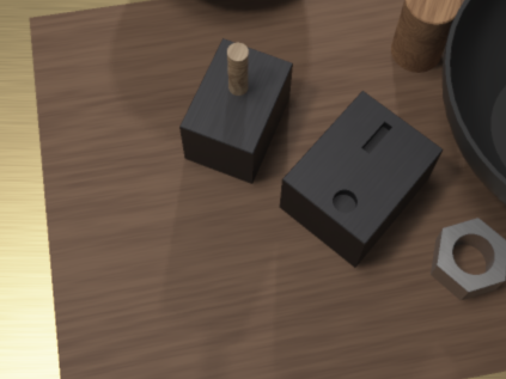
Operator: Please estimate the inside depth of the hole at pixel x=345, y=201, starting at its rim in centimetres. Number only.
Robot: 0.8
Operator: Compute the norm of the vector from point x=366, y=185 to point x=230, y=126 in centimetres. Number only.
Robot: 8.4
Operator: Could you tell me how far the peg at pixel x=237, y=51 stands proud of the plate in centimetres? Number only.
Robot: 4.1
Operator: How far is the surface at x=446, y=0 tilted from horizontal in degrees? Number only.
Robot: 0
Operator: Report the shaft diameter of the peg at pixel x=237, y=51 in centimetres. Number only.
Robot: 1.1
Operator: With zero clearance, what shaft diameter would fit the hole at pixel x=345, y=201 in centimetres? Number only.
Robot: 1.4
